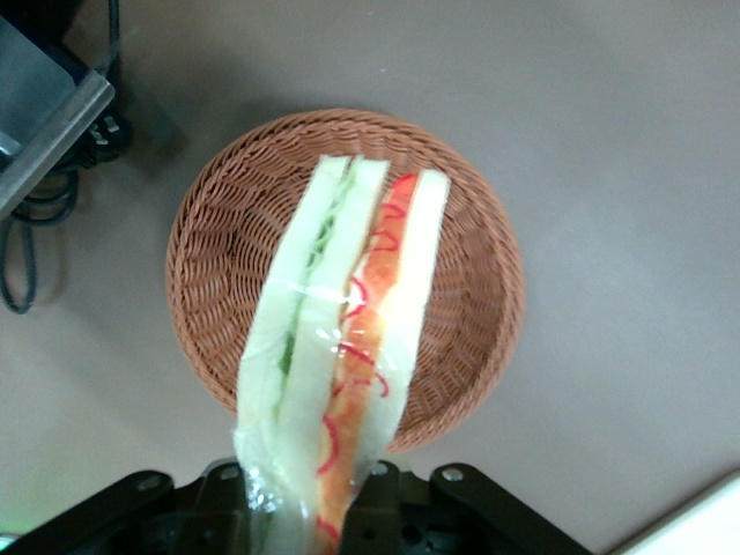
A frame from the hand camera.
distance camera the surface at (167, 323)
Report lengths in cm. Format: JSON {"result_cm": 44.5}
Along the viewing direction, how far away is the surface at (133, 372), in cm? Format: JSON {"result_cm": 46.4}
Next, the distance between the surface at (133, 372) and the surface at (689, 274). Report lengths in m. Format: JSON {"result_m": 0.540}
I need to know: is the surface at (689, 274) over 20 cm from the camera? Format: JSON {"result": true}
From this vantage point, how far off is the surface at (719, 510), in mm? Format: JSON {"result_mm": 439}
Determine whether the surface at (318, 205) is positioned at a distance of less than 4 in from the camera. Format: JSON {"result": false}
